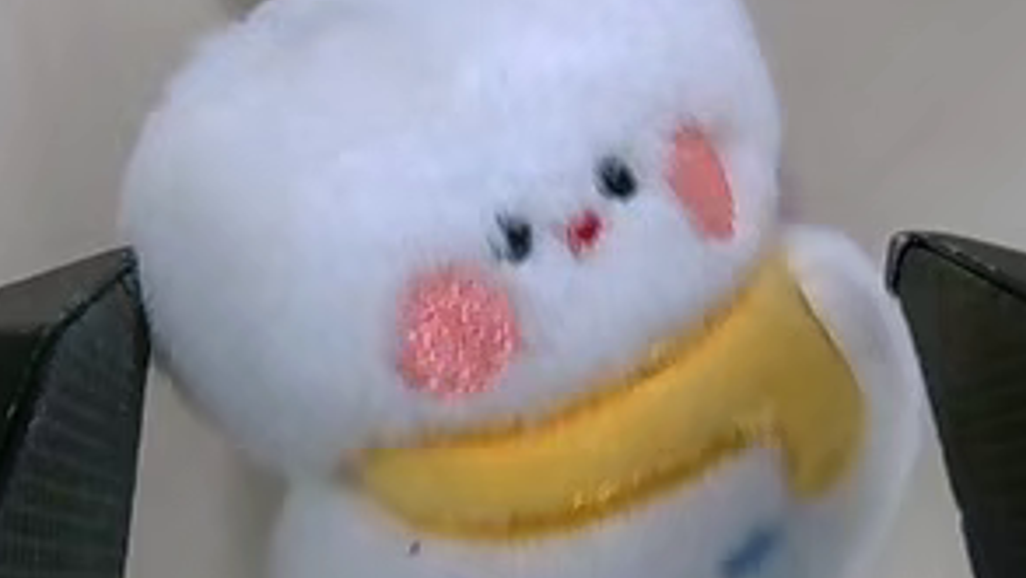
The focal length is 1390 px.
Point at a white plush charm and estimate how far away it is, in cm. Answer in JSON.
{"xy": [586, 415], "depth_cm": 9.7}
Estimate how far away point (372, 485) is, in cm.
9.6
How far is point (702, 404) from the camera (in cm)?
10.0
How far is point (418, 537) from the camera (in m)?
0.10
